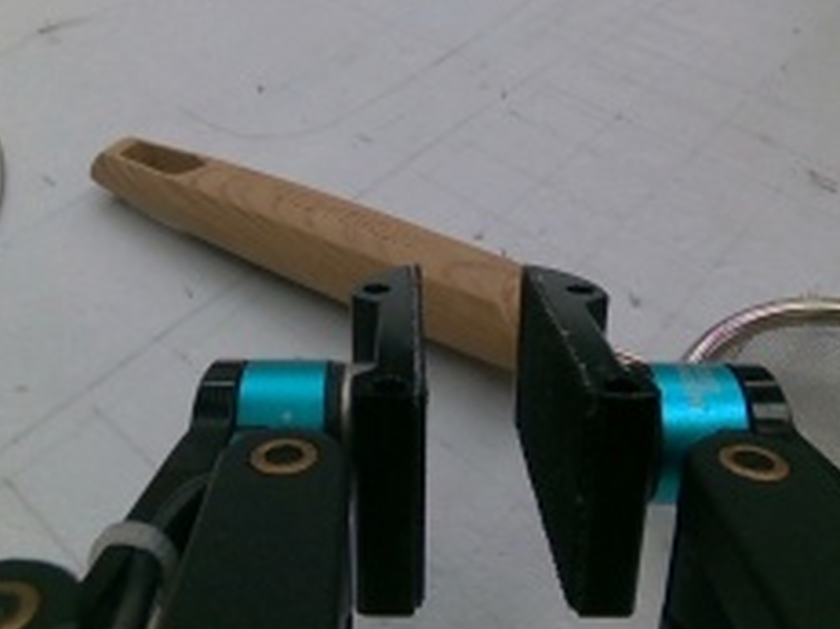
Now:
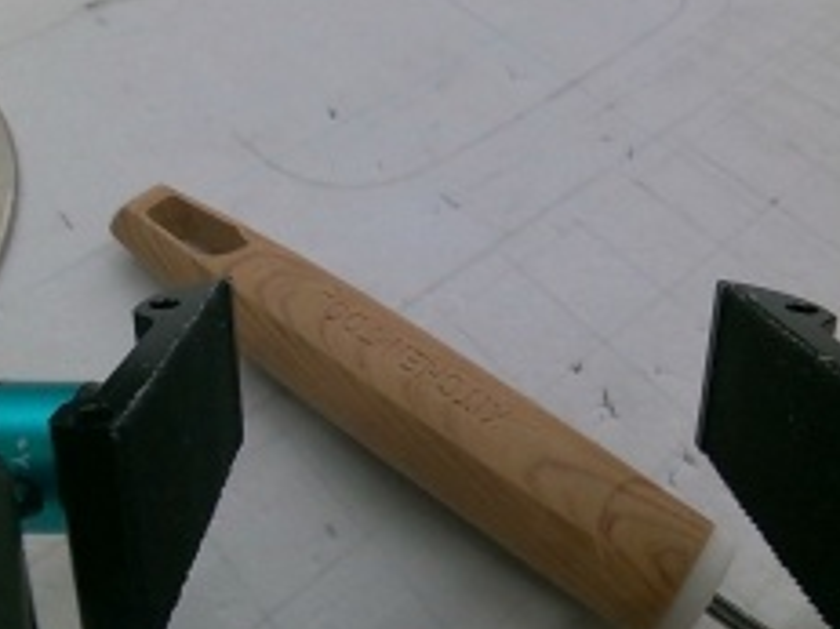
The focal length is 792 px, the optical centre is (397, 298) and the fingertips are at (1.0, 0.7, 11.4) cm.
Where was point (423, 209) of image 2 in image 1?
[344, 145]
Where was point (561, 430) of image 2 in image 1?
[467, 248]
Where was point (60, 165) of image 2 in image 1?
[37, 143]
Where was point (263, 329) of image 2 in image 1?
[227, 215]
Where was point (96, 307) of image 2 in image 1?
[85, 234]
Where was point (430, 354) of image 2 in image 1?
[363, 214]
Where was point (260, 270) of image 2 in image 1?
[220, 178]
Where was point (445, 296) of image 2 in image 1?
[369, 199]
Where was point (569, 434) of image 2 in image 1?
[473, 249]
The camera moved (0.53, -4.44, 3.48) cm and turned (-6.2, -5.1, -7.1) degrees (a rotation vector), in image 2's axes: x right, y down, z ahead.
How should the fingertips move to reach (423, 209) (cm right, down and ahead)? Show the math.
In image 1: (344, 145)
Lens distortion: small
Without the rotation = (344, 145) rotated by (6.2, 5.1, 7.1) degrees = (439, 53)
Shift in y = 53 − 209 = -156 px
Pixels from centre = 53 − 298 = -245 px
Depth = (focal length × move down − pixels from centre × move ahead) ÷ shift = (792 × (-4.44) − (-245) × 3.48) ÷ (-156) = (-3516.48 − (-852.6)) ÷ (-156) = -2663.88 ÷ (-156) = 17.1 cm
Right of the camera = (x − centre x) × depth ÷ focal length = (423 − 397) × 17.1 ÷ 792 = 0.6 cm
Down from the camera = (y − centre y) × depth ÷ focal length = (209 − 298) × 17.1 ÷ 792 = -1.9 cm
From the fingertips = (right, down, depth) − fingertips = (0.6, -1.9, 17.1) − (1.0, 0.7, 11.4) = (-0.4, -2.6, 5.7) cm
Between the fingers? no
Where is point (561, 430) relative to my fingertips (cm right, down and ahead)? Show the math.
In image 1: (467, 248)
Lens distortion: small
Without the rotation = (467, 248) rotated by (6.2, 5.1, 7.1) degrees = (551, 174)
Shift in y = 174 − 430 = -256 px
Pixels from centre = 174 − 298 = -124 px
Depth = (focal length × move down − pixels from centre × move ahead) ÷ shift = (792 × (-4.44) − (-124) × 3.48) ÷ (-256) = (-3516.48 − (-431.52)) ÷ (-256) = -3084.96 ÷ (-256) = 12.1 cm
Right of the camera = (x − centre x) × depth ÷ focal length = (561 − 397) × 12.1 ÷ 792 = 2.5 cm
Down from the camera = (y − centre y) × depth ÷ focal length = (430 − 298) × 12.1 ÷ 792 = 2.0 cm
From the fingertips = (right, down, depth) − fingertips = (2.5, 2.0, 12.1) − (1.0, 0.7, 11.4) = (1.5, 1.3, 0.7) cm
Between the fingers? maybe
